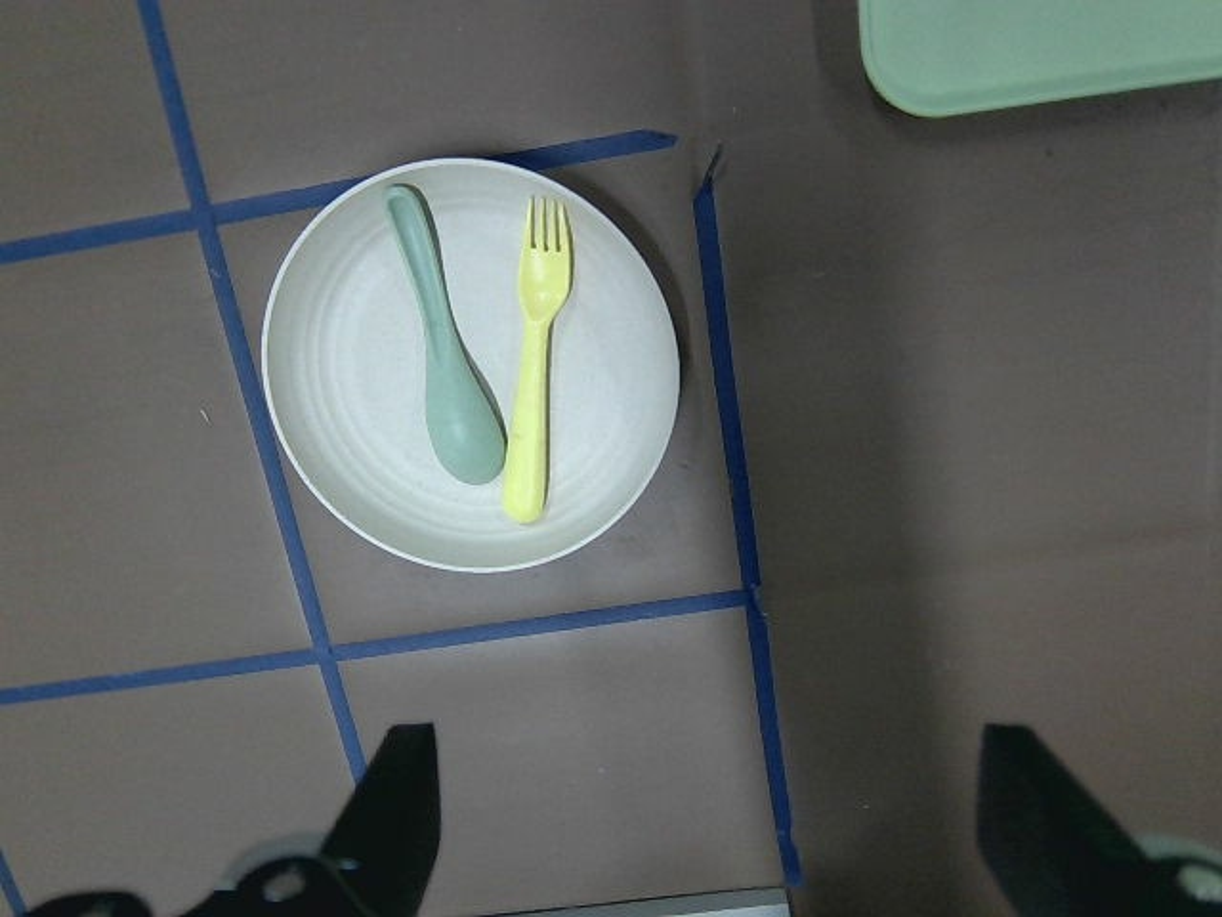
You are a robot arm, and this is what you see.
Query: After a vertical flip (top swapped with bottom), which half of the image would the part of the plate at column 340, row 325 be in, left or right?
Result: Left
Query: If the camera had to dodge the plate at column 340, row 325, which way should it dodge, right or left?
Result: Right
